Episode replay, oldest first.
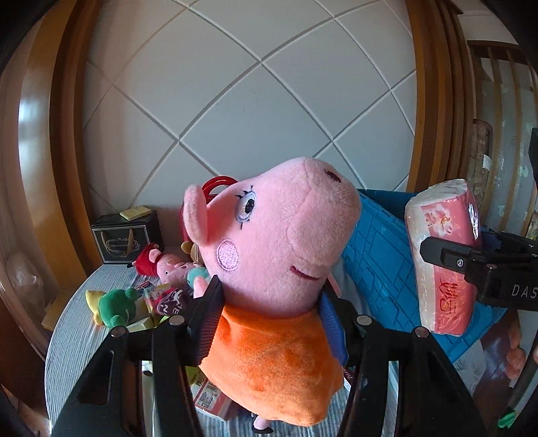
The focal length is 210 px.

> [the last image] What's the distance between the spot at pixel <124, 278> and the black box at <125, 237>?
Approximately 14.8 cm.
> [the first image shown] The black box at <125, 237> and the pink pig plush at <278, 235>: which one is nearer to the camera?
The pink pig plush.
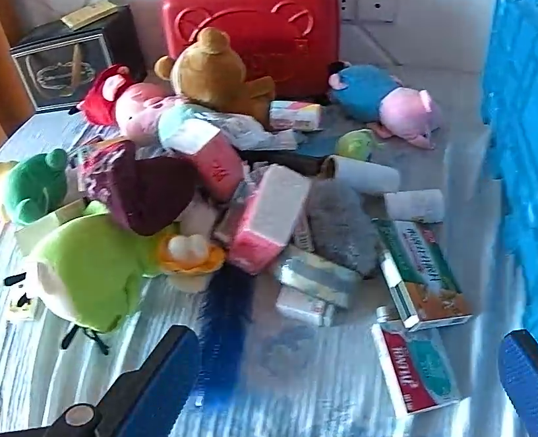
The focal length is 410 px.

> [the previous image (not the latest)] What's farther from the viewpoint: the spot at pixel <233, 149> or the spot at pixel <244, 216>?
The spot at pixel <233, 149>.
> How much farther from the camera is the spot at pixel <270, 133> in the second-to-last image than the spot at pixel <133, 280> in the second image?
24.9 cm.
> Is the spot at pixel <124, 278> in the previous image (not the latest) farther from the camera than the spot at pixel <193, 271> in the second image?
Yes.
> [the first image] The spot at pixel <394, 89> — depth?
Approximately 64.0 cm.
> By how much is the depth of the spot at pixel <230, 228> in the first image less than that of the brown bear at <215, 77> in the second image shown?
44.2 cm.
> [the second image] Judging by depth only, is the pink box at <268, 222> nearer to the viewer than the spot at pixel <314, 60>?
Yes.
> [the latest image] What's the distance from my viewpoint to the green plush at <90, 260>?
Approximately 38.7 cm.
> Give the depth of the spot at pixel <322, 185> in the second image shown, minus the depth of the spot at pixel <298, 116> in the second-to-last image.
-20.5 cm.
